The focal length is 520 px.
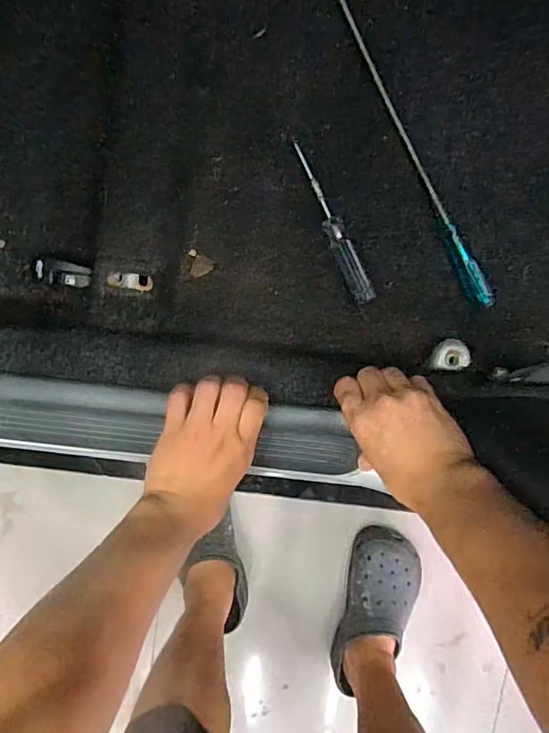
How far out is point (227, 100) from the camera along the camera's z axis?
22.69 inches

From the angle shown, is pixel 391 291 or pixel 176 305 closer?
pixel 176 305

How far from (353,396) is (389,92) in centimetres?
37.6

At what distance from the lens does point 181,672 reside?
1.909 ft

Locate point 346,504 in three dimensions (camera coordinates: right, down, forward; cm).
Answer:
(11.4, 21.8, 82.3)

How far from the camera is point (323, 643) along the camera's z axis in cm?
87.8

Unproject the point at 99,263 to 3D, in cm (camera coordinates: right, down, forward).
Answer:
(-18.1, -10.7, 53.9)

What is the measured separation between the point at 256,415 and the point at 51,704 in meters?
0.258

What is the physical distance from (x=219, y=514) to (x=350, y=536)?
437mm

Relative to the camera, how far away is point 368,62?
1.896ft

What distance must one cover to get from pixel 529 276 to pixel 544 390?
0.579 ft

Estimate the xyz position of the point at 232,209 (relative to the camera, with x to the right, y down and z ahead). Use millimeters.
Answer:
(-47, -175, 581)

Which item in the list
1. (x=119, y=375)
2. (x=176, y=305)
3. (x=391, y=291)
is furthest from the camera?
(x=391, y=291)

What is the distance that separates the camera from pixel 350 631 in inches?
31.96

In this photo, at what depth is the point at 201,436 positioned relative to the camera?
0.450 m

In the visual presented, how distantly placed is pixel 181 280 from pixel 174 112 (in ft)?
0.600

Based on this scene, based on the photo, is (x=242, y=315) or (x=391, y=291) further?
(x=391, y=291)

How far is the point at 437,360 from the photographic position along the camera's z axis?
579mm

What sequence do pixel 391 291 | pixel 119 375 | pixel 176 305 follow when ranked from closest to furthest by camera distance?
pixel 119 375
pixel 176 305
pixel 391 291

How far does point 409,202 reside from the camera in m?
0.601

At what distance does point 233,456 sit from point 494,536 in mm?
216

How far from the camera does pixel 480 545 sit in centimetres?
32.5

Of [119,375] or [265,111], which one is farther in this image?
[265,111]
